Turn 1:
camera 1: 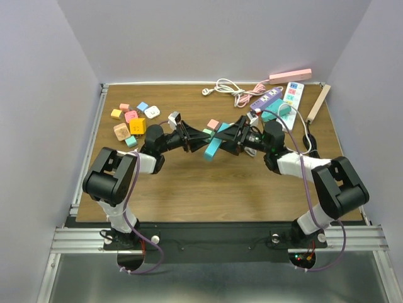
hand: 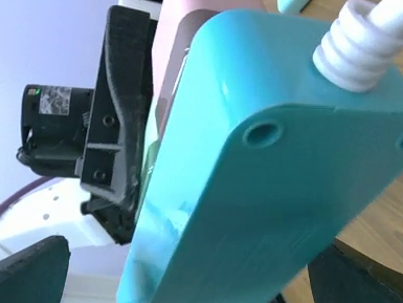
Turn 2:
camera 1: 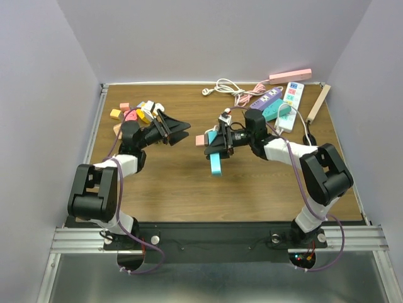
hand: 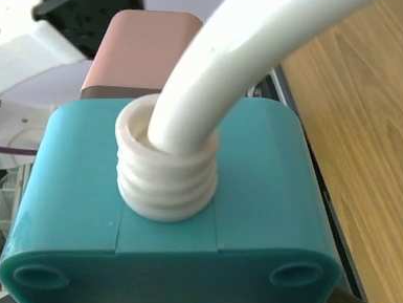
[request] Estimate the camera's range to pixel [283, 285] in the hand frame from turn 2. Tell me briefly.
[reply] Roughly 60 mm from the viewpoint.
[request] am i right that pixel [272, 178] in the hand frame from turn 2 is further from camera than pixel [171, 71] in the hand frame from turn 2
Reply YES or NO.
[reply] NO
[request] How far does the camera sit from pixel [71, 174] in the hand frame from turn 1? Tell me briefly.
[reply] It's about 326 mm away.
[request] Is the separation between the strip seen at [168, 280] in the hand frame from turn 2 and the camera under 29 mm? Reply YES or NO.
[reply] NO
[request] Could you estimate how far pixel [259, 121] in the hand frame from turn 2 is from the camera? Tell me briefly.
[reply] Depth: 72 mm.
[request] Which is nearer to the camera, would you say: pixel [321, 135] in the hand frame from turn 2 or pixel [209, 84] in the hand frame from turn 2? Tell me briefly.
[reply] Closer: pixel [209, 84] in the hand frame from turn 2
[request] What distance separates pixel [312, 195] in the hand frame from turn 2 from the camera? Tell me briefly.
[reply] I'd say 64 mm.
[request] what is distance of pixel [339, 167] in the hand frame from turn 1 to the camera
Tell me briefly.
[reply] Maybe 87 mm.
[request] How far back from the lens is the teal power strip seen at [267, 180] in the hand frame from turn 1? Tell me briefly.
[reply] Depth: 85 mm.
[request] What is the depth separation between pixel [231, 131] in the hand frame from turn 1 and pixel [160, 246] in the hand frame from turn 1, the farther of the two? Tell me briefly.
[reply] Pixel [160, 246] in the hand frame from turn 1 sits 38 mm further back.
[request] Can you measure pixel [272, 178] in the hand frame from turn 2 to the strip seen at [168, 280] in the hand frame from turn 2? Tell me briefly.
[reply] Close to 22 mm.
